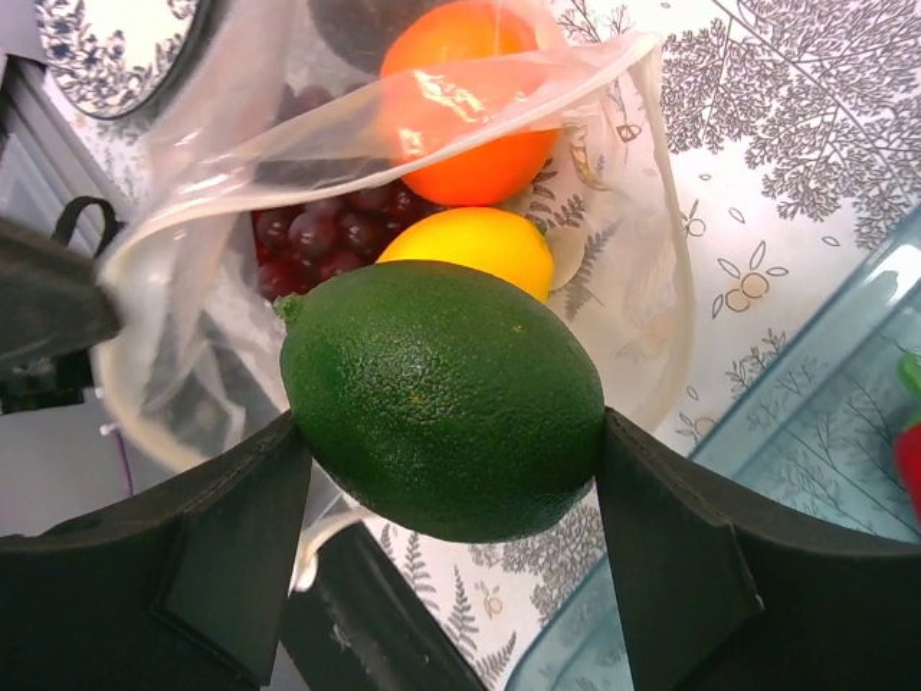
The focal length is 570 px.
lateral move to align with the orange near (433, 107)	Left: 0.008 m
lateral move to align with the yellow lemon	Right: 0.016 m
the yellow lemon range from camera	0.213 m
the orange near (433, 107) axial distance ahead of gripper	0.108 m
